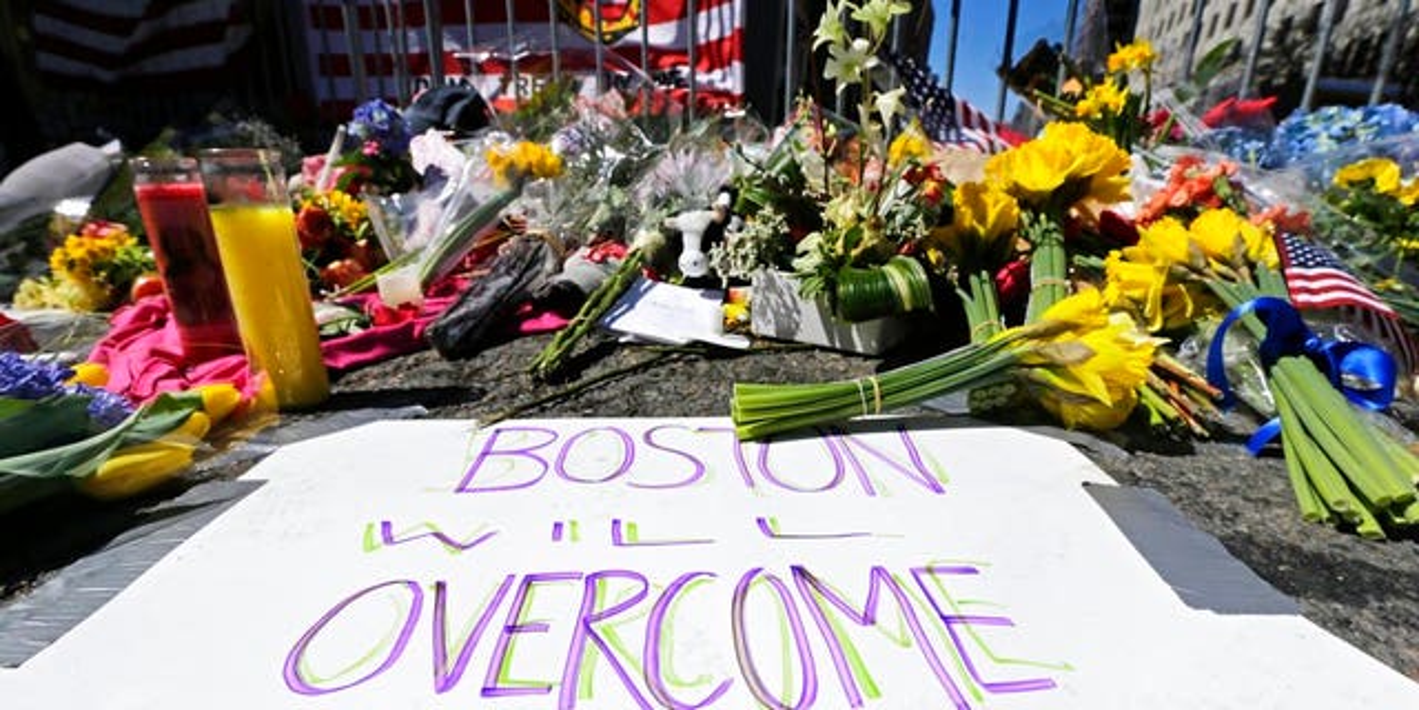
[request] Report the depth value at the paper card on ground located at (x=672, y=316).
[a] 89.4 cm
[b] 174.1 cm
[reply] a
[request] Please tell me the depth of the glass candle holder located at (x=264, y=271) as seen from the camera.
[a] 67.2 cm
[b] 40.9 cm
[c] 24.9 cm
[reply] a
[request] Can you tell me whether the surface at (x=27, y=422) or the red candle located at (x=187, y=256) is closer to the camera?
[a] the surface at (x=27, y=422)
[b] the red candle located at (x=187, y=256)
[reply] a
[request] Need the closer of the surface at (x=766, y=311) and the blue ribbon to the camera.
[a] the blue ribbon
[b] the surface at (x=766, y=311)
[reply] a
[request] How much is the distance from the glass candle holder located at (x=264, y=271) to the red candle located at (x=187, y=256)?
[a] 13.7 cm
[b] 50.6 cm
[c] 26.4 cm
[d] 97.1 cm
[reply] a
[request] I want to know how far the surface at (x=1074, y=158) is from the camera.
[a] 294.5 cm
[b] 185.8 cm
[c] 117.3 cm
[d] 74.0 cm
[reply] d
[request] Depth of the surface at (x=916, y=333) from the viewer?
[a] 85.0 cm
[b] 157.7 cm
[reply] a
